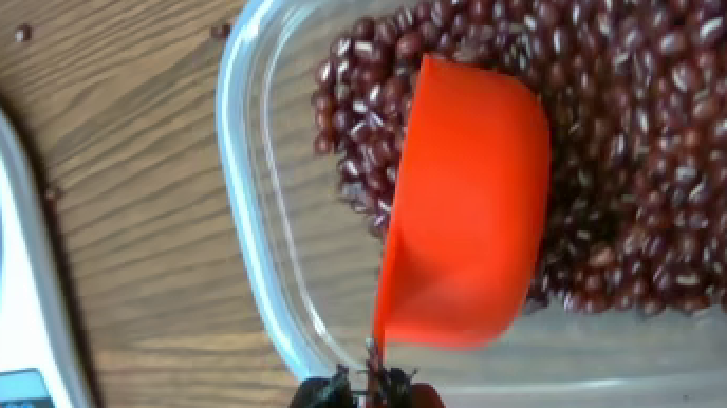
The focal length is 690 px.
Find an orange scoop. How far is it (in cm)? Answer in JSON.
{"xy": [468, 214], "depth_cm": 12.9}
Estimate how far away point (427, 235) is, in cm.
12.7
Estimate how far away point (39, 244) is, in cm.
32.1
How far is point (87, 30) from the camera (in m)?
0.308
